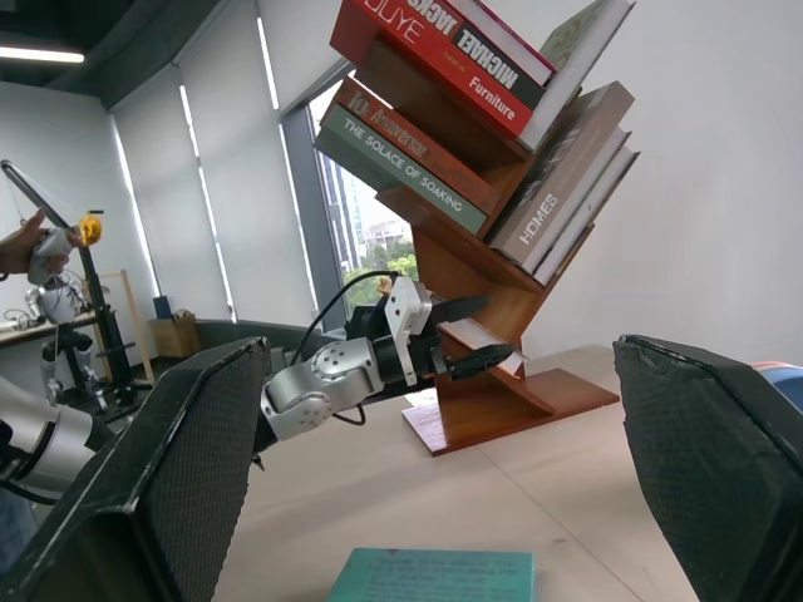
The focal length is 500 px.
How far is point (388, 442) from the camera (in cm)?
65.6
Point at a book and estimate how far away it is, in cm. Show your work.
Position in the image: (378, 576)
Edge pixels: (340, 575), (535, 575)
Size in the image = 535 - 340 = 195 px
Actual size ≈ 14.9 cm
Depth = focal length × actual size / size in the image = 500 × 14.9 / 195 = 38.2 cm
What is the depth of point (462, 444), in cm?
58.6
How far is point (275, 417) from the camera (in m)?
0.436
